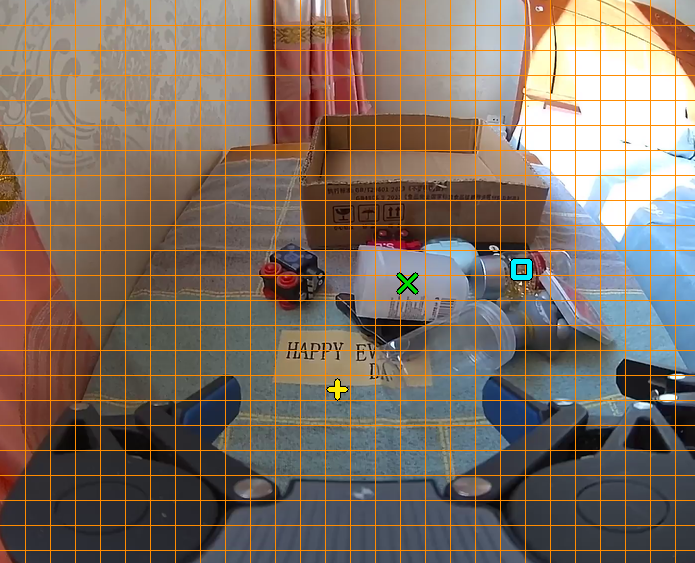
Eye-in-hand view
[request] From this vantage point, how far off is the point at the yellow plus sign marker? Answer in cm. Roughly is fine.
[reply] ~26 centimeters.
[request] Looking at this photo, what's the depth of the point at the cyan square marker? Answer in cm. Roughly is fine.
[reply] ~30 centimeters.
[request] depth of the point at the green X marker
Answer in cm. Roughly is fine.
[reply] ~27 centimeters.
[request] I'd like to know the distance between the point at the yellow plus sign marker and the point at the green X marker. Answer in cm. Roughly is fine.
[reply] ~9 centimeters.
